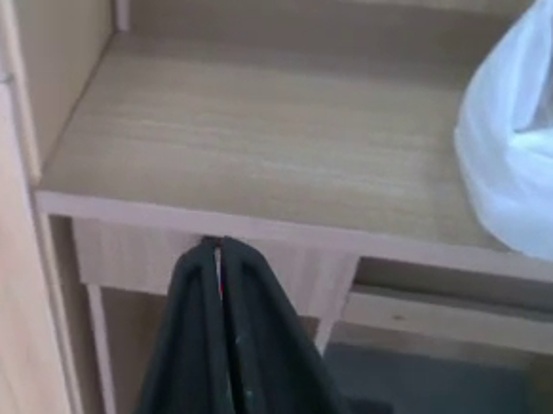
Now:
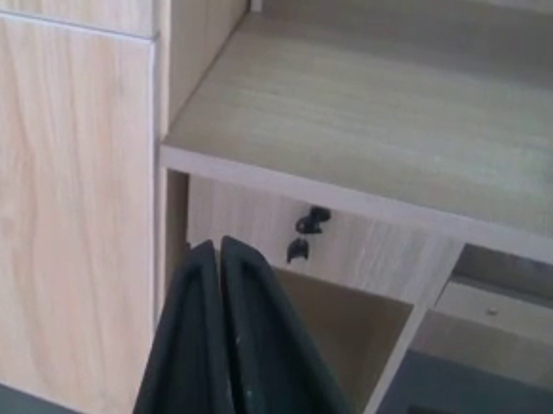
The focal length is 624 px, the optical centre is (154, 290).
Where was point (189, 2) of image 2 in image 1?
[42, 37]
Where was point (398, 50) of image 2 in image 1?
[271, 58]
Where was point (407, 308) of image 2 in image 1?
[315, 322]
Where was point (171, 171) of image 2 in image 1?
[53, 217]
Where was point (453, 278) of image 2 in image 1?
[354, 288]
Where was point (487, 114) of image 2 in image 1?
[365, 118]
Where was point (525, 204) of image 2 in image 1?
[412, 209]
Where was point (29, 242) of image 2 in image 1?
out of view
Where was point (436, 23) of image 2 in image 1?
[306, 26]
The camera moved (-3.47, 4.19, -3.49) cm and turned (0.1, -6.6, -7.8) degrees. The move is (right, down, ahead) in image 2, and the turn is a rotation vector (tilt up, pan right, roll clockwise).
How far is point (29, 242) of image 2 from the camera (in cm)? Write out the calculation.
Match in image 1: out of view, so can't triangulate
Depth by eye ≈ 74.7 cm
